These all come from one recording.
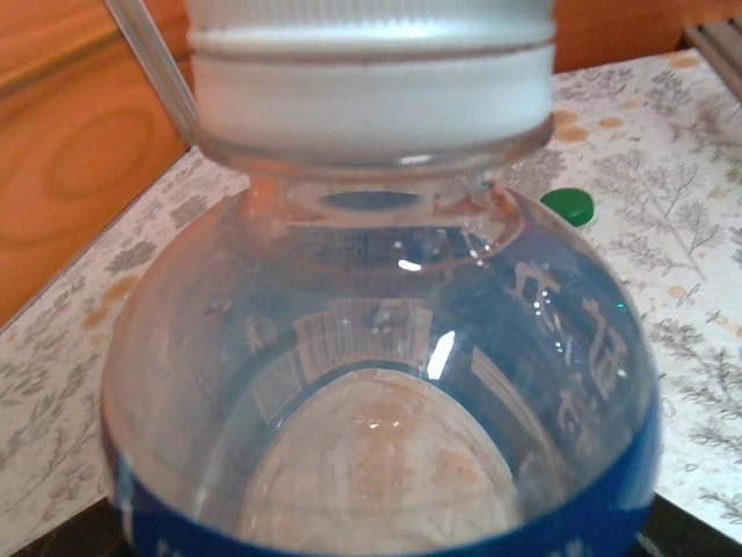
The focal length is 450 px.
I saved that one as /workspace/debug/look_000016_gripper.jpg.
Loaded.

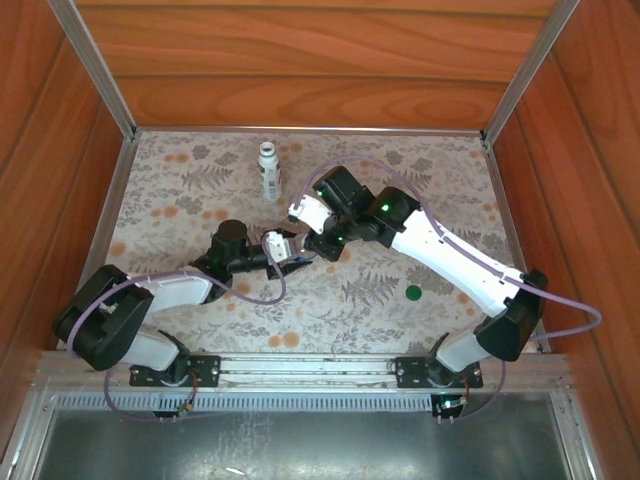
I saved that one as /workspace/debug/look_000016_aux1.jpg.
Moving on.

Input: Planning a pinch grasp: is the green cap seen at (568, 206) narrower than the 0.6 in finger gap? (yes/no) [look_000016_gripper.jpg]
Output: No.
